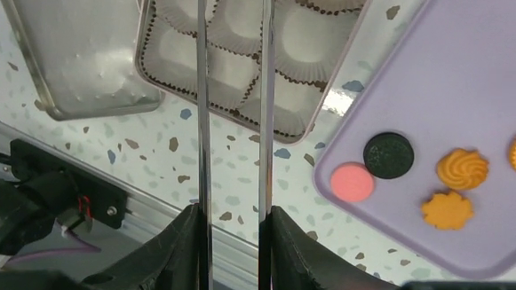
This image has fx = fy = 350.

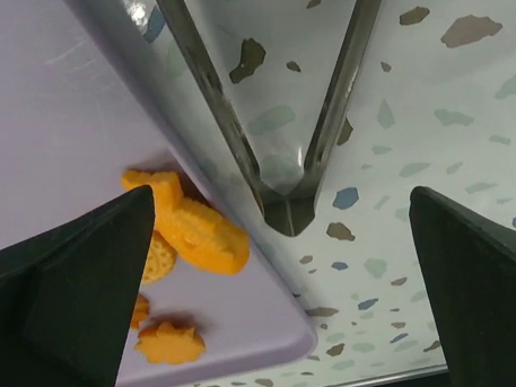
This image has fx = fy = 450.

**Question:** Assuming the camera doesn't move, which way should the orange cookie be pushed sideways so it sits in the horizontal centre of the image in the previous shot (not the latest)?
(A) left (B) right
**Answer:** A

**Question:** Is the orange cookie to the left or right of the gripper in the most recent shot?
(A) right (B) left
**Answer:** B

